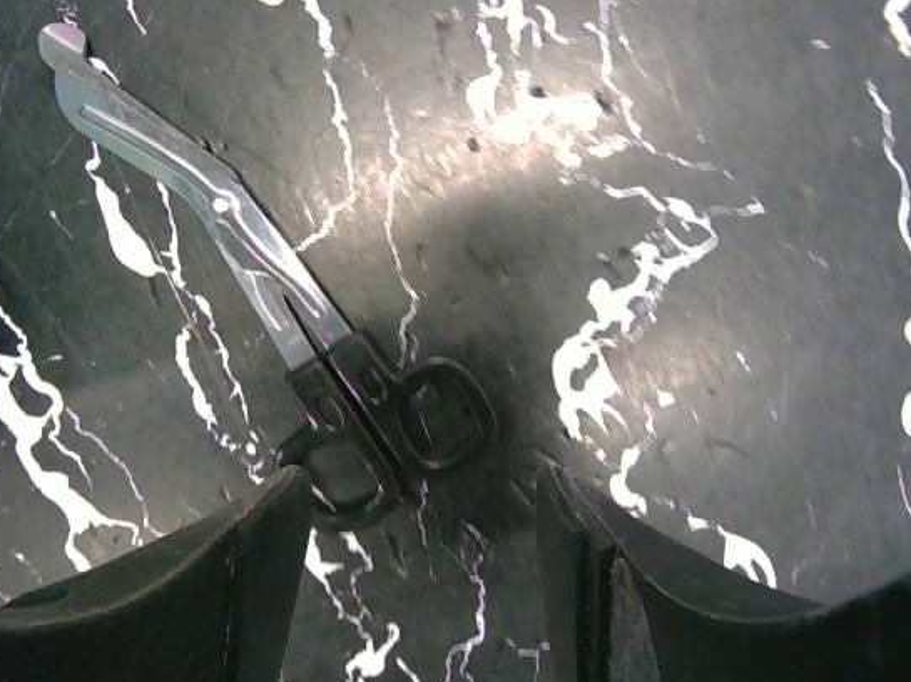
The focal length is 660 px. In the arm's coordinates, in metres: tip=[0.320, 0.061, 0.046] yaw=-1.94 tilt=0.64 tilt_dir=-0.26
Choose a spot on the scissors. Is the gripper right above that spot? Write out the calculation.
Scissors: at (358, 398)
Going straight down, the gripper lands at: (434, 437)
Offset right in the image ≈ -0.020 m
Offset up in the image ≈ 0.010 m
Image right, in the arm's axes = (cos(yaw), sin(yaw)) = (cos(-1.94), sin(-1.94)) = (-0.361, -0.933)
Image up, in the arm's axes = (-sin(yaw), cos(yaw)) = (0.933, -0.361)
Move = offset right × image right + offset up × image up = -0.020 × (-0.361, -0.933) + 0.010 × (0.933, -0.361) = (0.017, 0.015) m
Goal = tip + move = (0.320, 0.061) + (0.017, 0.015) = (0.337, 0.076) m
Length of the move = √(0.017² + 0.015²) = 0.023 m
Lined up (within 0.02 m)? 0.023 ≥ 0.02, so no
